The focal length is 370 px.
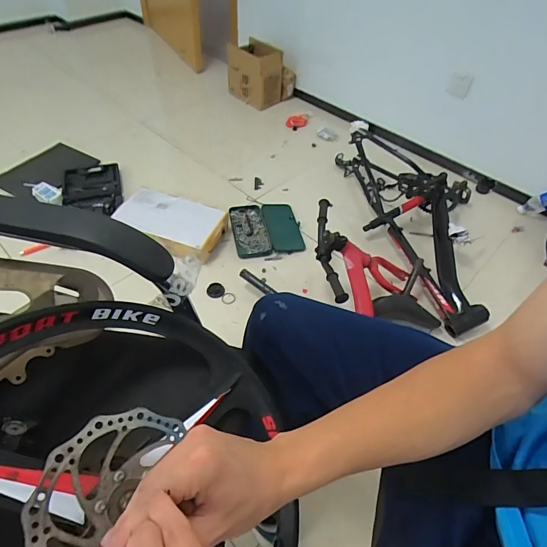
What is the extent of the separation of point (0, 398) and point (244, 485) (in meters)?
0.391

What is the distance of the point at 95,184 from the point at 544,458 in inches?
59.41

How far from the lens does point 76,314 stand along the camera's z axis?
1.347 ft

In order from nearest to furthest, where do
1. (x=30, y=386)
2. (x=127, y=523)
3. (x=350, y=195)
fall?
(x=127, y=523) → (x=30, y=386) → (x=350, y=195)

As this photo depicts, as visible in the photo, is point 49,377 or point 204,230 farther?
point 204,230

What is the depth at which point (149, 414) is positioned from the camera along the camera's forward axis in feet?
1.178

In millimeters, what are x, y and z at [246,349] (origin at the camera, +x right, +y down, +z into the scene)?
(-40, 112, 540)

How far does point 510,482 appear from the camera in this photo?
0.354 meters

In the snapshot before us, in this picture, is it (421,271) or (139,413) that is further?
(421,271)

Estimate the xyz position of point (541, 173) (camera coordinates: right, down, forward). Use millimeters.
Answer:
(1004, -376, 1381)

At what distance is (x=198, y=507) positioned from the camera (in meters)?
0.265

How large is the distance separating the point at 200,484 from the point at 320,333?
1.009ft

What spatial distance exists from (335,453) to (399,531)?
0.513 ft

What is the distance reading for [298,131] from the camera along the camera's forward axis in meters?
1.781

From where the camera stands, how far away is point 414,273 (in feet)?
3.695

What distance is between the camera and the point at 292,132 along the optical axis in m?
1.778

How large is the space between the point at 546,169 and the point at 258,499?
5.263 feet

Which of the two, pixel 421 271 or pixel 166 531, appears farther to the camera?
pixel 421 271

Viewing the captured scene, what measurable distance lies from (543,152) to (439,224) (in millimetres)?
422

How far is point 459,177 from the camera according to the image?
64.22 inches

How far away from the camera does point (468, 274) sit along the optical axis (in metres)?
1.270

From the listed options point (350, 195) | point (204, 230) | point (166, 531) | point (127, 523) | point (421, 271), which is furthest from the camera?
point (350, 195)

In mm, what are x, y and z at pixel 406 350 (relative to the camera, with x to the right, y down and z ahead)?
(189, 110, 525)
